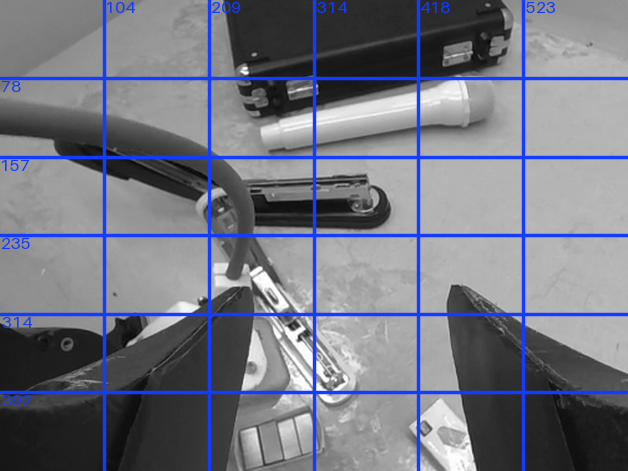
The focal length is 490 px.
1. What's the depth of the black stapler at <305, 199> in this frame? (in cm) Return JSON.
{"result_cm": 44.6}
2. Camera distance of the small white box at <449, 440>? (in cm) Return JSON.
{"result_cm": 31.4}
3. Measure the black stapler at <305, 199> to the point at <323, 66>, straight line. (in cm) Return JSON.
{"result_cm": 15.0}
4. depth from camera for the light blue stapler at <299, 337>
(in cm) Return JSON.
{"result_cm": 36.5}
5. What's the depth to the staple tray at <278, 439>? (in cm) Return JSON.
{"result_cm": 34.0}
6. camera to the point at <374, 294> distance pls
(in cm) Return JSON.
{"result_cm": 40.2}
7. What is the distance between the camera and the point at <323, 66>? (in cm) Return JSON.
{"result_cm": 49.9}
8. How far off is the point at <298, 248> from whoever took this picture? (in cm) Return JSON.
{"result_cm": 43.8}
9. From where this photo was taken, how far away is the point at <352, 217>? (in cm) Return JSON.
{"result_cm": 43.4}
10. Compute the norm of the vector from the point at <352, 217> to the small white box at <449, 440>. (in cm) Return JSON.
{"result_cm": 20.0}
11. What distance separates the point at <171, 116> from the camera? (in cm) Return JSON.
{"result_cm": 56.4}
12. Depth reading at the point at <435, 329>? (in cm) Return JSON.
{"result_cm": 37.7}
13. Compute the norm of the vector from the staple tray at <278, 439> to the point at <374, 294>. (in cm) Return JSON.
{"result_cm": 13.3}
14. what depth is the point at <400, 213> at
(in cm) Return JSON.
{"result_cm": 44.4}
